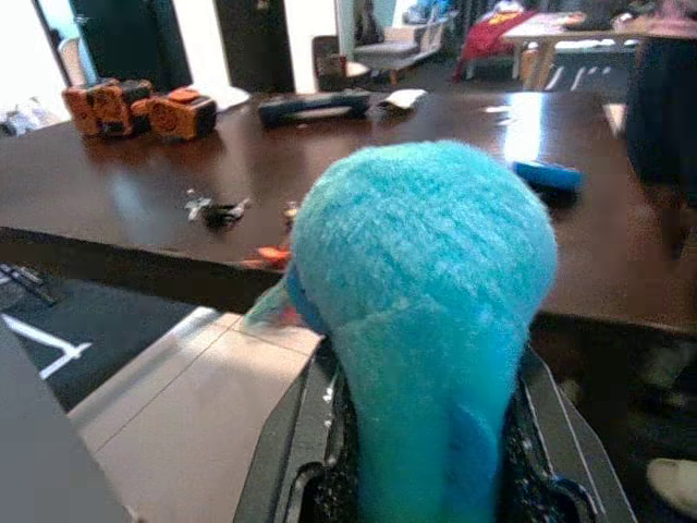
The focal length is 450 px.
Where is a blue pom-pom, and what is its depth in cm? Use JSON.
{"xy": [419, 304], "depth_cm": 7.0}
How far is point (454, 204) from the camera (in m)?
0.08
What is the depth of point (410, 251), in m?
0.07
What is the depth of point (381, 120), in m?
0.82
